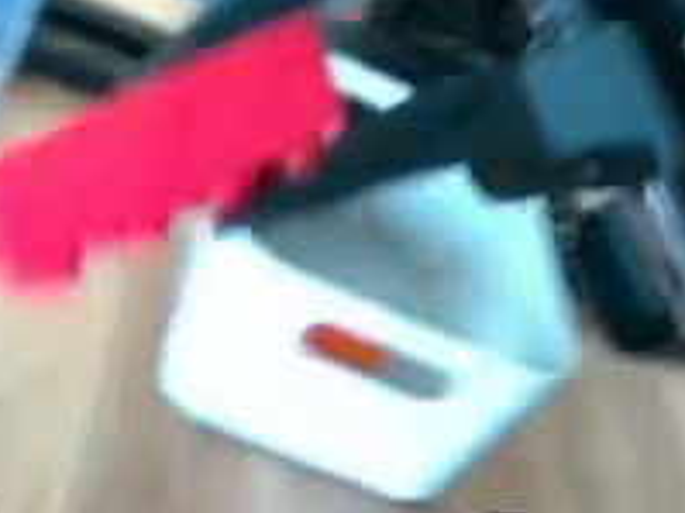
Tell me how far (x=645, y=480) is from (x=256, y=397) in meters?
0.220

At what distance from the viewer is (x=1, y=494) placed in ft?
1.131

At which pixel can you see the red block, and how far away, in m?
(142, 153), 0.202 m

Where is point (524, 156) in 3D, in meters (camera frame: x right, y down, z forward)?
(0.033, -0.018, 0.223)

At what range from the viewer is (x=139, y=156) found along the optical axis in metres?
0.202

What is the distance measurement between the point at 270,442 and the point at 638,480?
0.659 ft

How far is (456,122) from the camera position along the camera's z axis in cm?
22.4

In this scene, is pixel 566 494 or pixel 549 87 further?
pixel 566 494

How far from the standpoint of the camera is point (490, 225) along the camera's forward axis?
54.1 cm

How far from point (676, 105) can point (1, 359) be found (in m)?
0.256

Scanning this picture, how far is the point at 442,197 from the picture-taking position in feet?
1.834

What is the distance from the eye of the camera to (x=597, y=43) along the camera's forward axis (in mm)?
224

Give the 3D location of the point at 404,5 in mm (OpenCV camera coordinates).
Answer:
(27, -122, 577)

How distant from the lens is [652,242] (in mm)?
243

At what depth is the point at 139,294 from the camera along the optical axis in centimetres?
46.4

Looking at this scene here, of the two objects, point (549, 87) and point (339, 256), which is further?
point (339, 256)

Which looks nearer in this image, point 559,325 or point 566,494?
point 559,325
